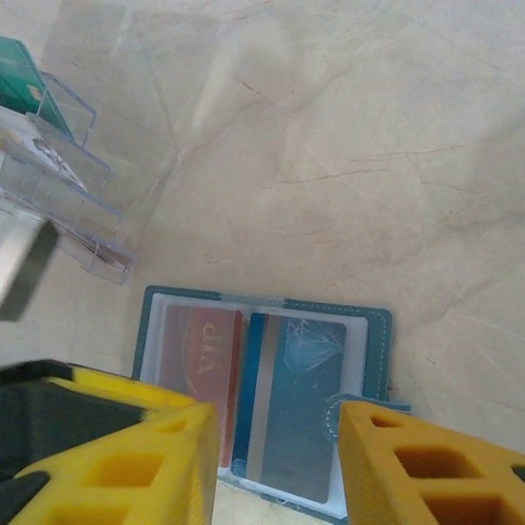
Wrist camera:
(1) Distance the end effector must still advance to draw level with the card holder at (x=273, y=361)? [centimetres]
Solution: around 11.1 centimeters
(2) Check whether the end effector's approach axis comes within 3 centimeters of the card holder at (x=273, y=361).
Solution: nope
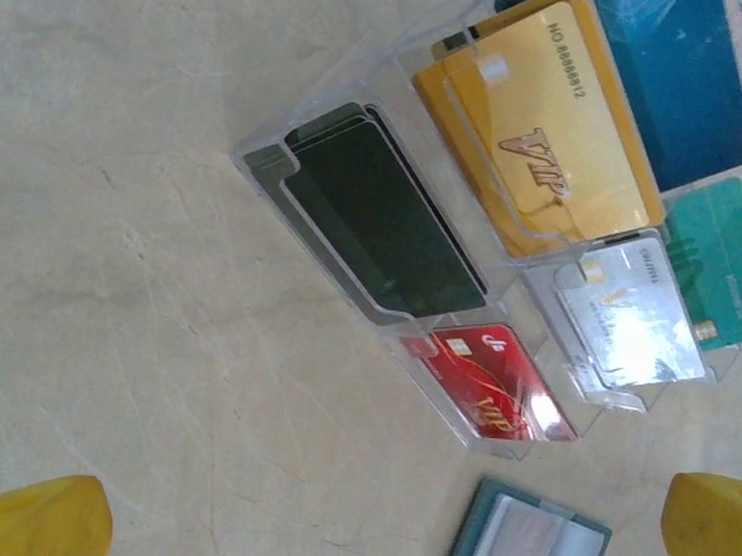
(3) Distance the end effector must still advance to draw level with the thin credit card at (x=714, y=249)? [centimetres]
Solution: around 13.4 centimeters
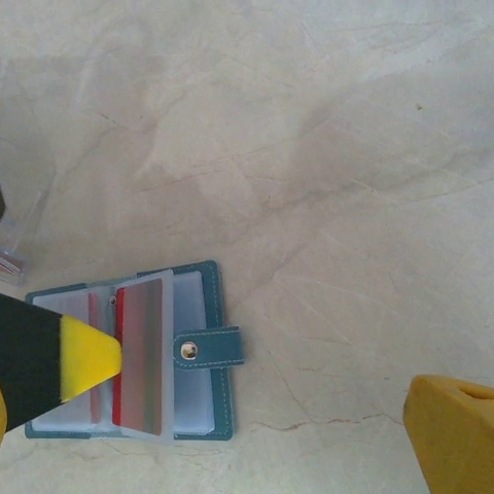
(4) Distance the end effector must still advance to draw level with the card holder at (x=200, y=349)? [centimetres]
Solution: around 11.3 centimeters
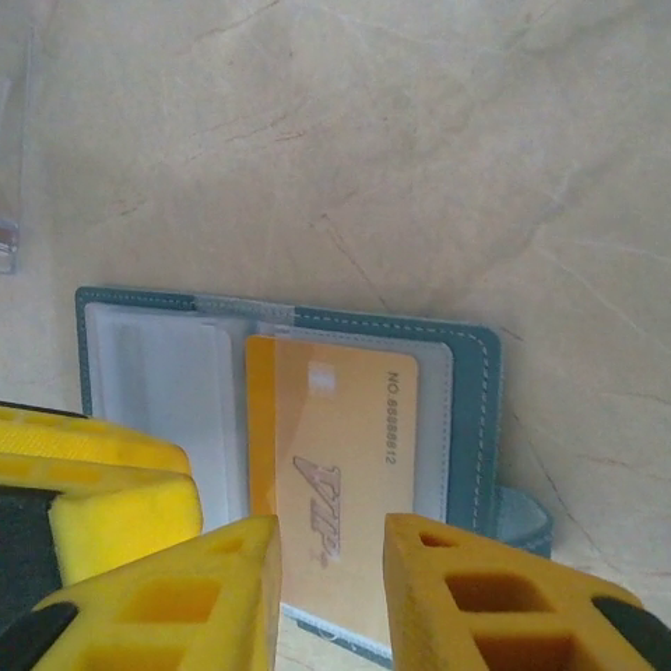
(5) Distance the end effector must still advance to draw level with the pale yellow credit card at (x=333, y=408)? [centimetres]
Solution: around 6.0 centimeters
